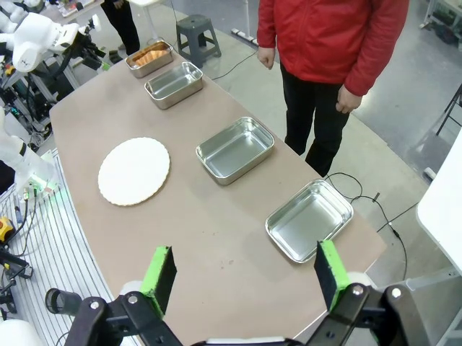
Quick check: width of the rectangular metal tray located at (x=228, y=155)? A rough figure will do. ~19 cm
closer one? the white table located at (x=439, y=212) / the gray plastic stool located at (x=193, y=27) The white table
